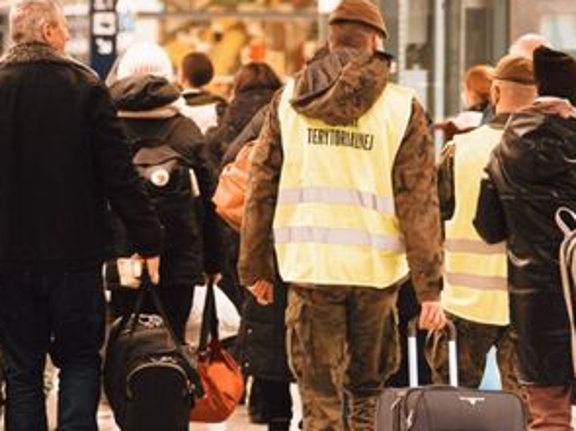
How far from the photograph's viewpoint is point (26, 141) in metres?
8.62

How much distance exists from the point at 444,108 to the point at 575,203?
8.54 meters

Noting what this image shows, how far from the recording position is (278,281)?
9250 millimetres

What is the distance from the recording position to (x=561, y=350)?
7793 mm

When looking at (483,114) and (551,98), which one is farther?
(483,114)

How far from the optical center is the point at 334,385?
7646 mm

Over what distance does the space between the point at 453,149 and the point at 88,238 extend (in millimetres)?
1388

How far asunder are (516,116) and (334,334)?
3.22 feet

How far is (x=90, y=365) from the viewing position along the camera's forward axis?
28.9 feet

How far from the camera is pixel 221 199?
30.5ft

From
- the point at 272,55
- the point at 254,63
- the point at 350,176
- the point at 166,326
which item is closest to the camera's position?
the point at 350,176

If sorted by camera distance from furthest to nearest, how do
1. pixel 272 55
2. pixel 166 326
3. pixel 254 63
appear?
pixel 272 55 → pixel 254 63 → pixel 166 326

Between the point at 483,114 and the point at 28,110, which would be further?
the point at 483,114

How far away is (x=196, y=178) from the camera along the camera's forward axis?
1005 centimetres

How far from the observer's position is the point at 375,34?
307 inches

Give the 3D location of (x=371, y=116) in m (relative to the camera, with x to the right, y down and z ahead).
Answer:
(0.27, -0.32, 7.60)

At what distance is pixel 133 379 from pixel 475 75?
2614 mm

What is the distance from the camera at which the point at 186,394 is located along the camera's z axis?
8.99 metres

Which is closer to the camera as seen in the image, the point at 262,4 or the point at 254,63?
the point at 254,63

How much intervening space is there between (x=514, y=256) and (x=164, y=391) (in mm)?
1732

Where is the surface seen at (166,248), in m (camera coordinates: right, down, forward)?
(-0.51, 0.14, 9.92)

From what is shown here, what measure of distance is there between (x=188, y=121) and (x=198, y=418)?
1400mm

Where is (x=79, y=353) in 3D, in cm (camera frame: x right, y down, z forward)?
(-78, 52, 874)
